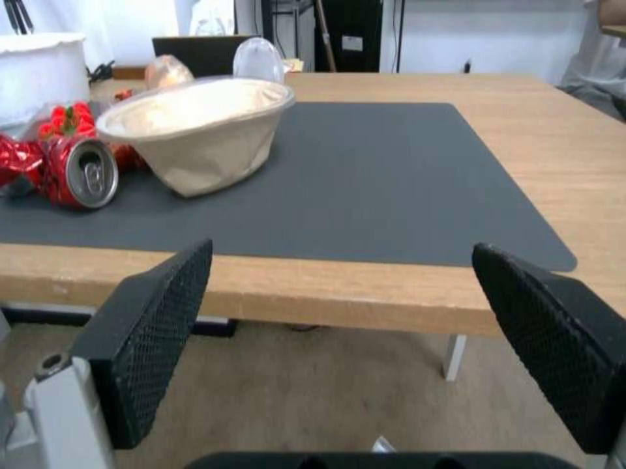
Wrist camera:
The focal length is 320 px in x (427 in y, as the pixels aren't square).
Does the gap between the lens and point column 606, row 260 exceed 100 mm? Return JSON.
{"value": true}
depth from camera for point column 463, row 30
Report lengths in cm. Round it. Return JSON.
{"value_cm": 252}
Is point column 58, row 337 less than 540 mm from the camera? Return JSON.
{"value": false}
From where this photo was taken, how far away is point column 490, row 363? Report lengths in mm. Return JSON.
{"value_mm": 1086}
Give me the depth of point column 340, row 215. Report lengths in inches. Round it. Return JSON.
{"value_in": 11}
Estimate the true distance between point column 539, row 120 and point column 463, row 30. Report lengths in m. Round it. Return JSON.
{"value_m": 2.51}
